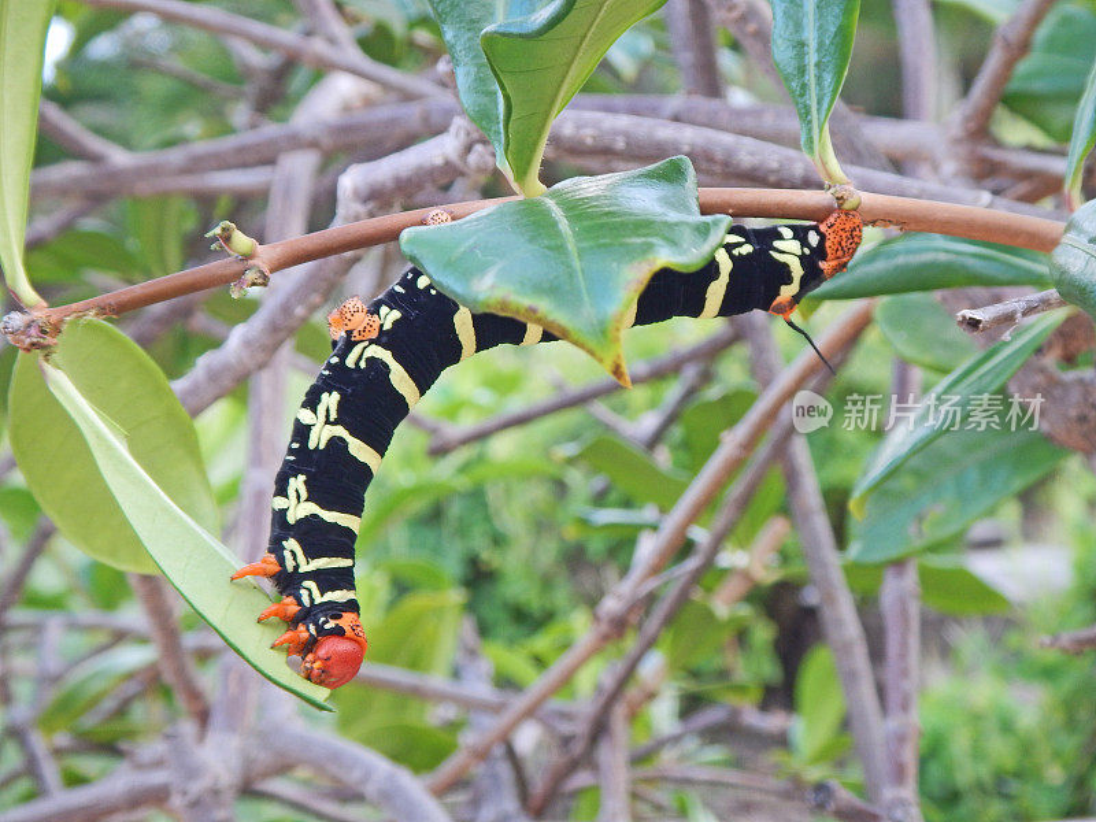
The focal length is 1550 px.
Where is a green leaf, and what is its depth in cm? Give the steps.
Position in the image: (184, 548)
Edge pixels: (41, 365), (318, 707)
Apparent span = √((318 - 41)² + (707 - 365)²) = 440 px
Physical span ≈ 7.6 cm
Distance = focal length × physical span / apparent span = 1550 × 7.6 / 440 = 26.8 cm
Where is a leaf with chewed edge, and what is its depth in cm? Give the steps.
Position in the image: (573, 251)
Edge pixels: (430, 278), (729, 223)
Apparent span = √((729 - 430)² + (278 - 223)²) = 304 px
Physical span ≈ 4.6 cm
Distance = focal length × physical span / apparent span = 1550 × 4.6 / 304 = 23.5 cm
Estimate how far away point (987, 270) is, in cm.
32.1
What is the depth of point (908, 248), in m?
0.32
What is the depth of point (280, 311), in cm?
35.8
